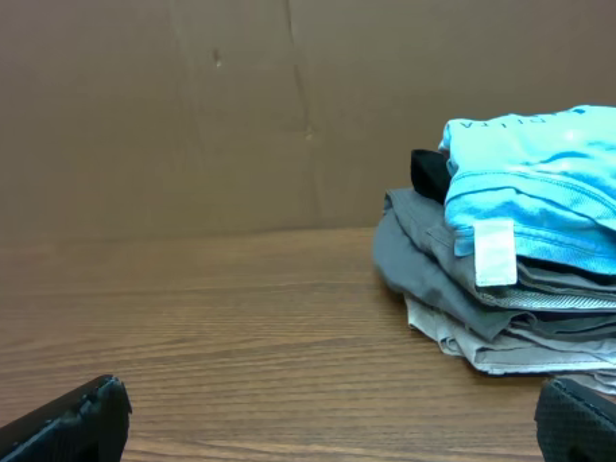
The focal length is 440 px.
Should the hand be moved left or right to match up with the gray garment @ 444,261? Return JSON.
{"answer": "right"}
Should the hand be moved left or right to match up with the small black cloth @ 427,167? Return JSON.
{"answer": "right"}
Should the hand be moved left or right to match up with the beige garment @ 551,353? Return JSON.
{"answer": "right"}
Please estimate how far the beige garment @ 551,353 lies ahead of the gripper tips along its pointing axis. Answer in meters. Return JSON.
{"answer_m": 0.190}
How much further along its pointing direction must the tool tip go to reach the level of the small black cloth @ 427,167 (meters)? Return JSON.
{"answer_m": 0.375}
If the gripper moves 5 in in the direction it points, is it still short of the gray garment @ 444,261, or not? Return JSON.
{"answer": true}
